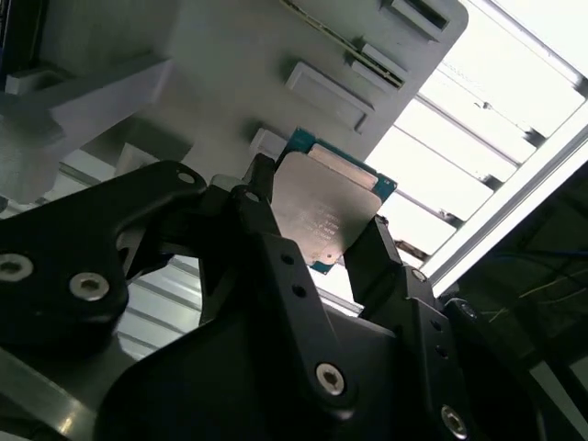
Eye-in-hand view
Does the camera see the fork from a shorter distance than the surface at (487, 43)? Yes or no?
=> Fork not found
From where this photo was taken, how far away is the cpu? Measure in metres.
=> 0.141
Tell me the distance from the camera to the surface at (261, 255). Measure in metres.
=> 0.083
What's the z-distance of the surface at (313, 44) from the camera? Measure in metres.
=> 0.219
